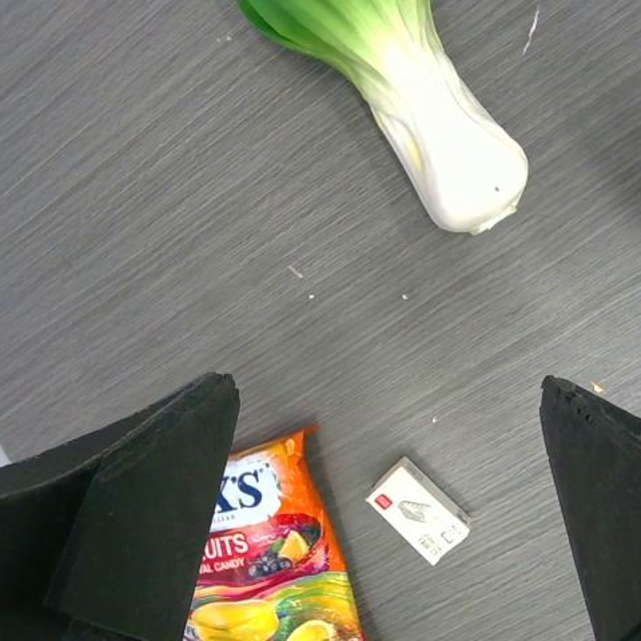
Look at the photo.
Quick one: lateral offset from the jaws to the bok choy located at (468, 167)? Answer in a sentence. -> That's 3.6 centimeters to the right.
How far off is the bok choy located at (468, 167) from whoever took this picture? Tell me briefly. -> Roughly 23.7 centimeters from the viewpoint.
